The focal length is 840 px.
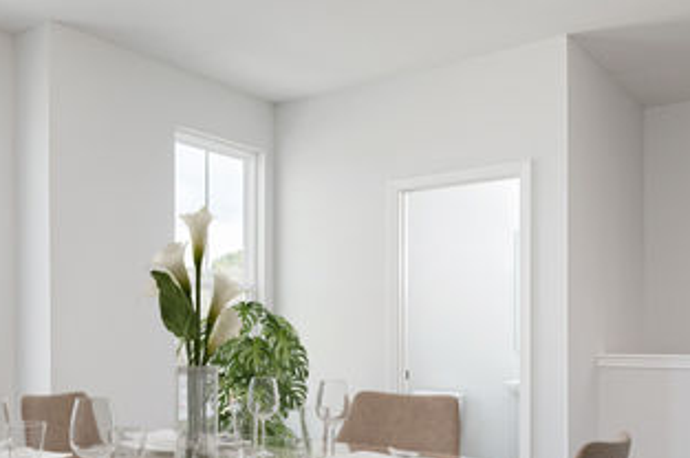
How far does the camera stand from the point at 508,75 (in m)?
5.13

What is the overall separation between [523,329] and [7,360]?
284 cm

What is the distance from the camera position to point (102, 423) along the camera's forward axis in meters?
1.92

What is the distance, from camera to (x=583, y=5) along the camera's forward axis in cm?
452

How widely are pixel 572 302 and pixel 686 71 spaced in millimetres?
1763

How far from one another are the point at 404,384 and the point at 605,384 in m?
1.14

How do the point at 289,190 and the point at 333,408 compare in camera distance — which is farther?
the point at 289,190

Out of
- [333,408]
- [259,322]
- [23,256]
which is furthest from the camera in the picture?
[259,322]

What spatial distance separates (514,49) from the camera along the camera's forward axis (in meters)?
5.13

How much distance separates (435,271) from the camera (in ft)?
20.4

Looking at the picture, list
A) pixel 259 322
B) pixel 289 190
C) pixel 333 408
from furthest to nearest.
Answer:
pixel 289 190 → pixel 259 322 → pixel 333 408

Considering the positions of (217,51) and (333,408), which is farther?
(217,51)

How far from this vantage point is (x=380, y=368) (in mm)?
5382

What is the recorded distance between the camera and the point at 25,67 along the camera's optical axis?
14.2 feet

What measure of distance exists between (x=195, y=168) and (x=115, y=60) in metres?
0.95

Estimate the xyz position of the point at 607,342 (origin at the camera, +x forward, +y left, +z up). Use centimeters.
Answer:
(541, -155, -71)

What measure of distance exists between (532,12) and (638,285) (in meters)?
2.43

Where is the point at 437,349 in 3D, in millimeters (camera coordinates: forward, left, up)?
(6262, -648, -889)

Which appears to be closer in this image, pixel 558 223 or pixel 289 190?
pixel 558 223

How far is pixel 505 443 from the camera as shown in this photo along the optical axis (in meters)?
6.20

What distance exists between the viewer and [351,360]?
551cm

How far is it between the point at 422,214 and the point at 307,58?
149 cm

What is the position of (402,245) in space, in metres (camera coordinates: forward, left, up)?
(5.43, -0.33, -0.12)
